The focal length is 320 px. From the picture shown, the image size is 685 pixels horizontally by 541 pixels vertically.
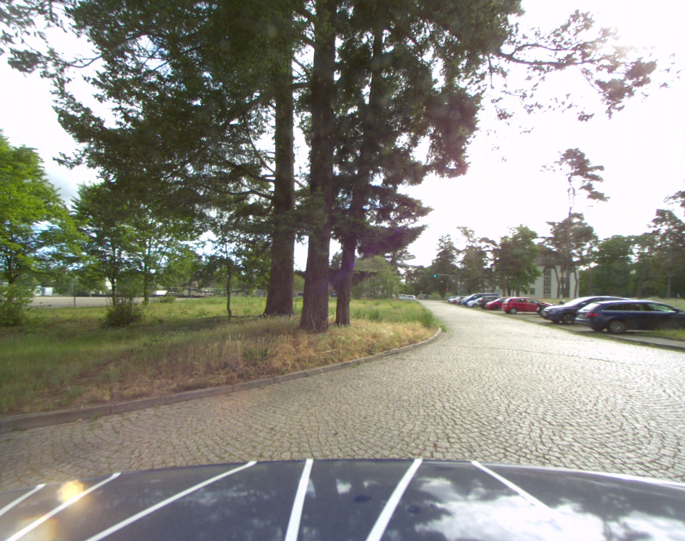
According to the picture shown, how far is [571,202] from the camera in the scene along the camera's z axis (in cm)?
4950

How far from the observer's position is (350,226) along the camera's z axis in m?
9.19

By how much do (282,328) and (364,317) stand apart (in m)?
7.14

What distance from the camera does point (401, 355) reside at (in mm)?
9096

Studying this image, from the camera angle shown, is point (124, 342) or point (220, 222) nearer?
point (124, 342)

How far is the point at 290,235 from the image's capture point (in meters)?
6.49

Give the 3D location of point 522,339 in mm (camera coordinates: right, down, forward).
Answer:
(6899, 2738, 13153)

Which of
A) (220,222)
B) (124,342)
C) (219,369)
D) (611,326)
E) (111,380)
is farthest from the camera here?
(611,326)

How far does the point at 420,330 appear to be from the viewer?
13.2 m

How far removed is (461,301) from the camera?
5654 cm

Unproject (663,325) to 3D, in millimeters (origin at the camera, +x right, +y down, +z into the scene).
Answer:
(12961, 2325, 14448)

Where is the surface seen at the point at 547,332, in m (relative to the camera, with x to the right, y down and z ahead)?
(9.67, 3.06, 16.28)

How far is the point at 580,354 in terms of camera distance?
10034 millimetres

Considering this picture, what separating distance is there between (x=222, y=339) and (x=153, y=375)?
9.90ft

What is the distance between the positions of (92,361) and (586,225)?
8004 cm

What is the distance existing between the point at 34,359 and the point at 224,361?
13.9 feet

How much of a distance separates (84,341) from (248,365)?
6.09m

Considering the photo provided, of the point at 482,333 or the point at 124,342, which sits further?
the point at 482,333

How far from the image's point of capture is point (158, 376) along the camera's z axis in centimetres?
529

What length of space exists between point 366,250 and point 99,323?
8967 millimetres

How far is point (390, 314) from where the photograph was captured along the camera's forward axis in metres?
18.3

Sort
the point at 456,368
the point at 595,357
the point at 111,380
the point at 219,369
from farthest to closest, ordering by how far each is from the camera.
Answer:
the point at 595,357 → the point at 456,368 → the point at 219,369 → the point at 111,380
